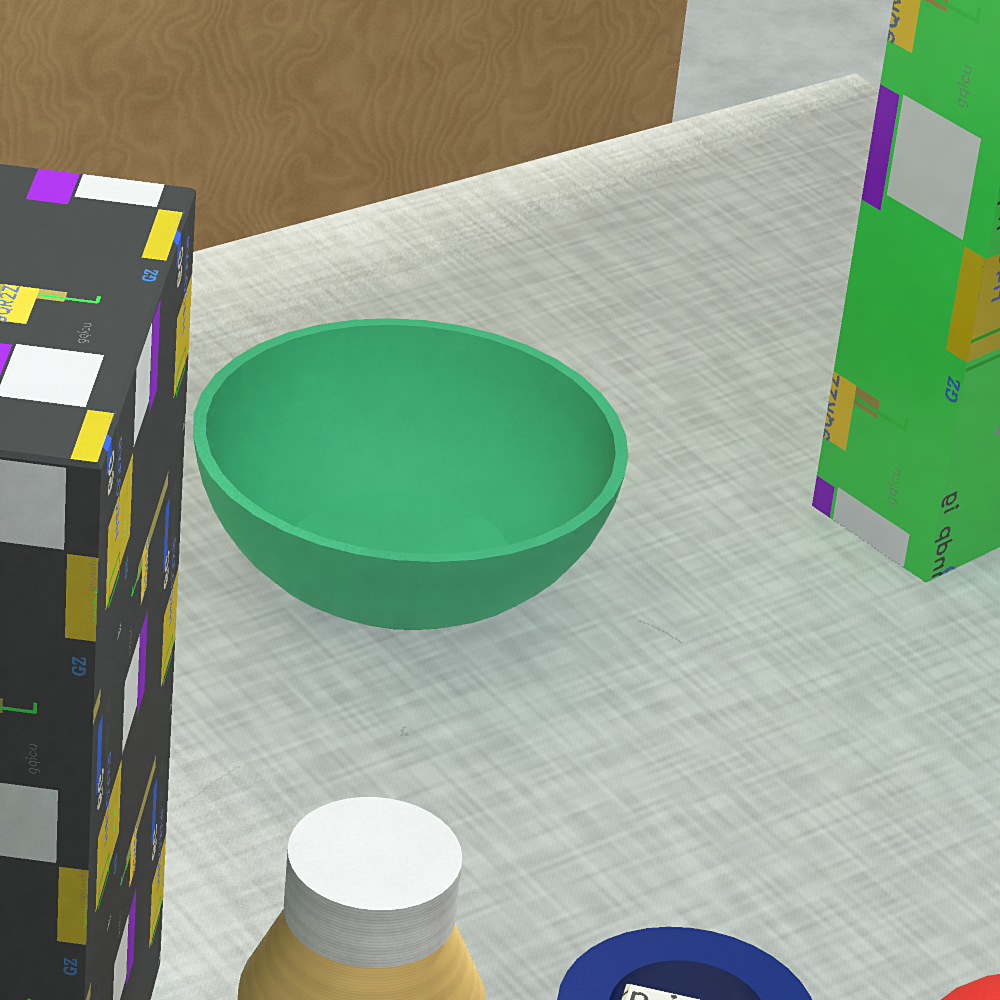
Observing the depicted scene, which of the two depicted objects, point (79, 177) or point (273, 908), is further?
point (273, 908)

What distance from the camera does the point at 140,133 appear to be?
1.10 m

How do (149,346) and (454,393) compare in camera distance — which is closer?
(149,346)

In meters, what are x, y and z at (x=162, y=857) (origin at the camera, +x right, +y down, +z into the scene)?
(-0.068, 0.072, 0.754)

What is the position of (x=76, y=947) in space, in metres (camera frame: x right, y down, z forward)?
(-0.074, 0.078, 0.654)

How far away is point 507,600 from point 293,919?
0.22 m

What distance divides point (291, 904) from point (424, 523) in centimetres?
27.2

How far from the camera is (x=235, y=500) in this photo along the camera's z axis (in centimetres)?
84.8

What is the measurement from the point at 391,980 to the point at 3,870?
0.227 ft

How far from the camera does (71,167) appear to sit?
109.7cm

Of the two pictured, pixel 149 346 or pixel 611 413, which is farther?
pixel 611 413

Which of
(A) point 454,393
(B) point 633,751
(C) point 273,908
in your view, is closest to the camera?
(C) point 273,908

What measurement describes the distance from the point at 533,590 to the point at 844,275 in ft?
0.68

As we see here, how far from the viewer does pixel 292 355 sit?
908mm

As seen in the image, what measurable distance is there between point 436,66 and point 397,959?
562 millimetres

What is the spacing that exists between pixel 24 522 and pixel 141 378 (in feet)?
0.13

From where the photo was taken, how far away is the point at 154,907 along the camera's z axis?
75.2cm

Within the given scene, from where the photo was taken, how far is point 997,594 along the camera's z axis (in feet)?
2.99

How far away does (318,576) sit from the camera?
33.27 inches

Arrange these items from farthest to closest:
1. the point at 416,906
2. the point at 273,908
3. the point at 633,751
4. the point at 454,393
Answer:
1. the point at 454,393
2. the point at 633,751
3. the point at 273,908
4. the point at 416,906

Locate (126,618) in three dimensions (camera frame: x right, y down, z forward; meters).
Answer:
(-0.065, 0.021, 0.651)

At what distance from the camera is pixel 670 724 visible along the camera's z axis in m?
0.86

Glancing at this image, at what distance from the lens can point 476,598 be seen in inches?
33.42
